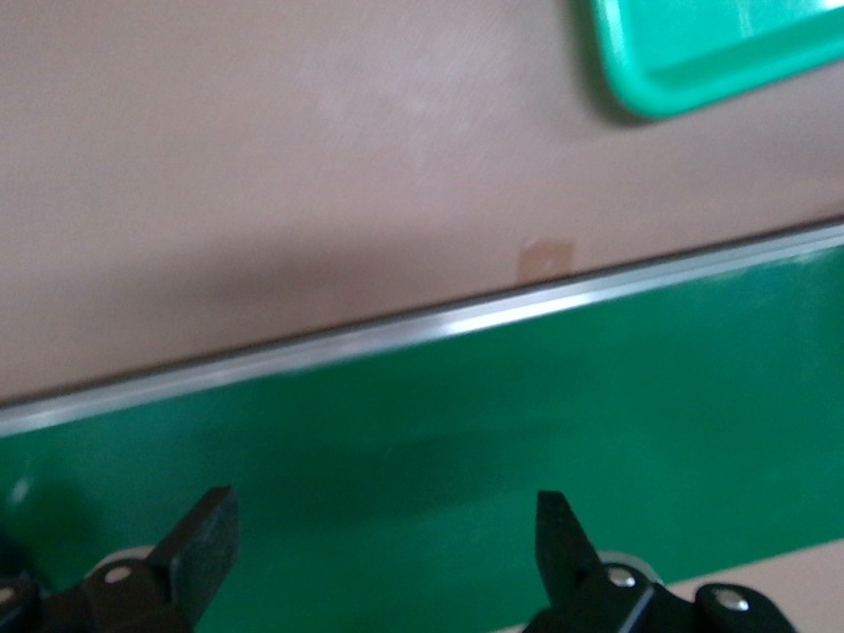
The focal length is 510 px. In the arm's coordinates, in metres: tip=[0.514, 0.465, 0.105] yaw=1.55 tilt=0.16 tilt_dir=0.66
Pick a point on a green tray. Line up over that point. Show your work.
Green tray: at (678, 56)
Going straight down, the gripper lands at: (387, 444)
Gap right in the picture ≈ 0.146 m
Gap up in the picture ≈ 0.161 m
Picture right, in the arm's axes = (cos(yaw), sin(yaw)) = (cos(1.55), sin(1.55)) = (0.021, 1.000)
Picture up, in the arm's axes = (-sin(yaw), cos(yaw)) = (-1.000, 0.021)
Move = gap right × picture right + gap up × picture up = 0.146 × (0.021, 1.000) + 0.161 × (-1.000, 0.021) = (-0.158, 0.149) m
New position = tip + move = (0.514, 0.465) + (-0.158, 0.149) = (0.356, 0.614) m
Length of the move = √((-0.158)² + 0.149²) = 0.217 m
Lined up before moving (within 0.02 m)? 0.217 ≥ 0.02, so no
